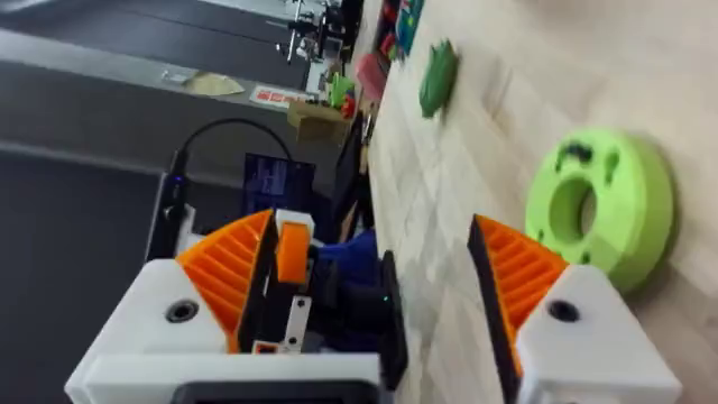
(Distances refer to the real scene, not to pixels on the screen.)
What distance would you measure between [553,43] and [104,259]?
9.650 feet

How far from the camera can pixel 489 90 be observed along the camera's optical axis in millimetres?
398

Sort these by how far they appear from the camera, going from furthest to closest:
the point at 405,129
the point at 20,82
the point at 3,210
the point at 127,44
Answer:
the point at 127,44 > the point at 20,82 > the point at 3,210 > the point at 405,129

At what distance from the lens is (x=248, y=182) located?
226.0 centimetres

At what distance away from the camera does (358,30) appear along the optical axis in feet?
10.39

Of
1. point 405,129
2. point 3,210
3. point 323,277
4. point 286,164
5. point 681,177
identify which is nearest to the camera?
point 681,177

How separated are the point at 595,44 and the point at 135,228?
10.231ft

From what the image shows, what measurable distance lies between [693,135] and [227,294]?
205 millimetres

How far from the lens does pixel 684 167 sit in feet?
0.60

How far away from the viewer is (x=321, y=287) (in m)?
0.52

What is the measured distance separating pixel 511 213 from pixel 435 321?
0.17m

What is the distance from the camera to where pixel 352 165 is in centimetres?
119.0

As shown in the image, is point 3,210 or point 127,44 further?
point 127,44

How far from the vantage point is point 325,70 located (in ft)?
16.04

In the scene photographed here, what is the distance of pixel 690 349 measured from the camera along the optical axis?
0.554ft

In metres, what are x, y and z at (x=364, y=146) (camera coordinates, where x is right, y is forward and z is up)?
(0.001, 1.185, 0.144)

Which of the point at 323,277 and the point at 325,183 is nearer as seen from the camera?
the point at 323,277

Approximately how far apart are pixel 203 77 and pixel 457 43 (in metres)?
3.71

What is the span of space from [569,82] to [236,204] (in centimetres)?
350.3

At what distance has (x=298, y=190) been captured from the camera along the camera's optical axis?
2.30m

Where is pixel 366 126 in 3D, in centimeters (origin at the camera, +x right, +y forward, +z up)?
(0.8, 120.6, 20.6)

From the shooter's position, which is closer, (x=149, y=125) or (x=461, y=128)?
(x=461, y=128)

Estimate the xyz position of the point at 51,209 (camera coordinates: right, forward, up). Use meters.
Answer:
(-2.131, 2.792, -0.089)
